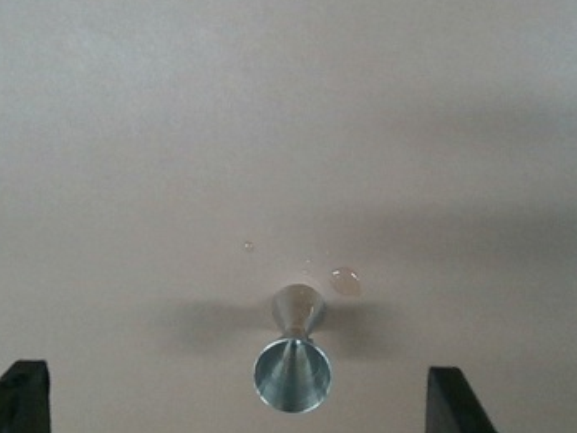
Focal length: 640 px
the jigger at (290, 365) z distance from camera: 414 millimeters
pixel (87, 188) camera depth: 506 millimeters
pixel (299, 63) depth: 478 millimeters
the jigger at (290, 365) / pixel (430, 95) distance: 221 millimeters
pixel (299, 63) → pixel (471, 281) length: 213 millimeters
pixel (430, 95) observed depth: 478 millimeters
